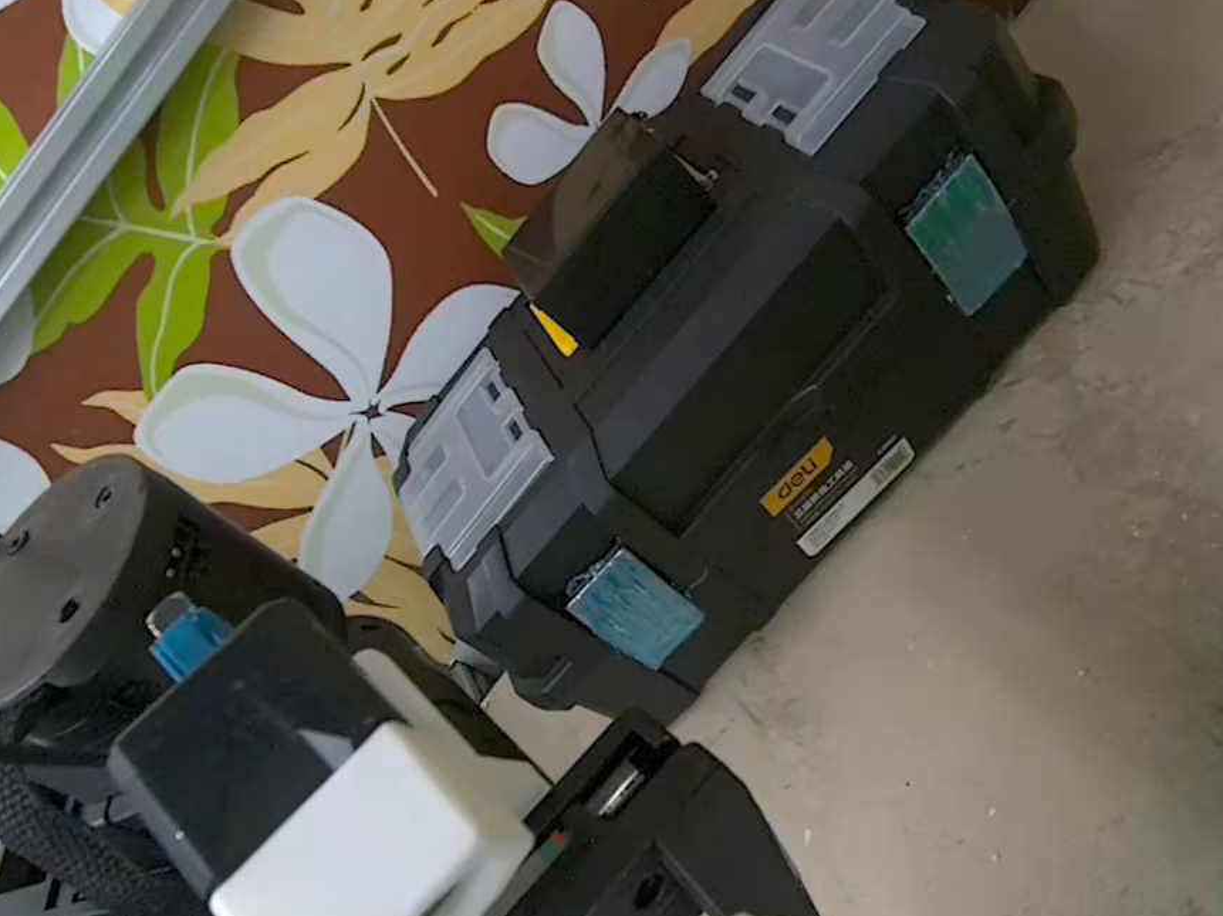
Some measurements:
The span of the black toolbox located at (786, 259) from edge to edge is 24.9 centimeters.
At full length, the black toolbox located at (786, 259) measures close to 38.9 centimeters.
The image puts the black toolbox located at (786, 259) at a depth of 46.8 centimeters.
